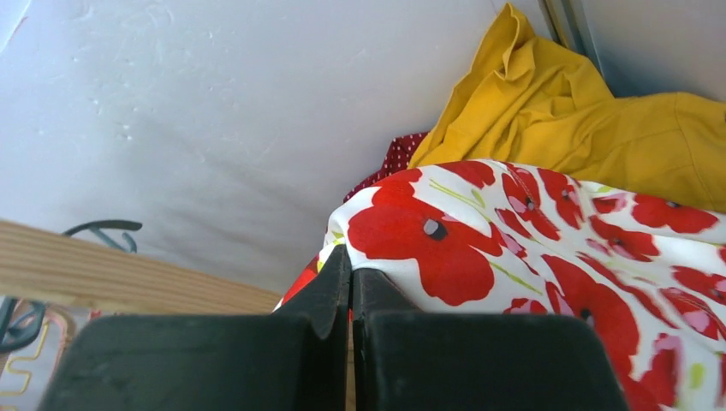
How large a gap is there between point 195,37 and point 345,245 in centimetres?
33.0

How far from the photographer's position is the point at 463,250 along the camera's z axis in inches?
5.57

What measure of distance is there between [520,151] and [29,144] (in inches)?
21.28

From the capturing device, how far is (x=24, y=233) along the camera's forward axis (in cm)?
24.5

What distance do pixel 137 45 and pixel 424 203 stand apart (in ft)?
1.16

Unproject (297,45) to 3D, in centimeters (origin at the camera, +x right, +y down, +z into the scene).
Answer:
(-6.5, -17.5, 39.3)

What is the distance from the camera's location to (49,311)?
279 millimetres

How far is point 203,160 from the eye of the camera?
457 millimetres

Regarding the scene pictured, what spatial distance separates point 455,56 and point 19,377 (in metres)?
0.84

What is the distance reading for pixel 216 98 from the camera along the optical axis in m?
0.41

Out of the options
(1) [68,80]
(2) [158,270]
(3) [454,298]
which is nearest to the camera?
(3) [454,298]

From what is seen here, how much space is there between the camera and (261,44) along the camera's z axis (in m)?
0.38

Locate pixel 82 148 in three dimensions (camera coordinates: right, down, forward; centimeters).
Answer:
(-31.0, -6.9, 41.1)

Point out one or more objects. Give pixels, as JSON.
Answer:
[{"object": "skirt", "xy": [531, 248]}]

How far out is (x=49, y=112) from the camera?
1.241 ft

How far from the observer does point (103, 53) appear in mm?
354

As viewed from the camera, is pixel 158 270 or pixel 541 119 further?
pixel 541 119

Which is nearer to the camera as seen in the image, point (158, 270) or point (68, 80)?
point (158, 270)
